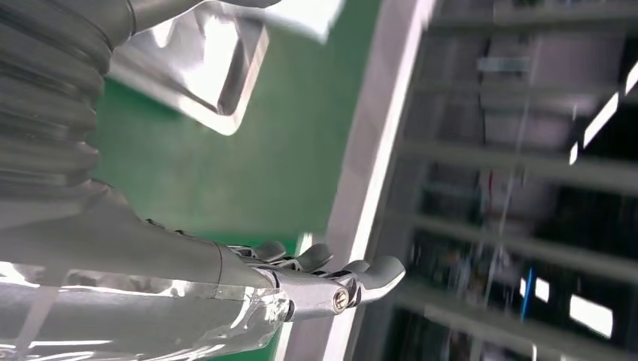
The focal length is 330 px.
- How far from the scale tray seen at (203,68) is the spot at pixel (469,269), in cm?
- Roughly 250.4 cm.
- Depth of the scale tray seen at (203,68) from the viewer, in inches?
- Maybe 10.5 in.
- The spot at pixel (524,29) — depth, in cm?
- 240.8 cm, roughly.
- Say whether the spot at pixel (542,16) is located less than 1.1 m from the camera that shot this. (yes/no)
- no
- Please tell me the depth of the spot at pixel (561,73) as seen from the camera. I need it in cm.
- Approximately 232.2 cm.
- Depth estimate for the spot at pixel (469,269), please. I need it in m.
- 2.347 m from the camera.
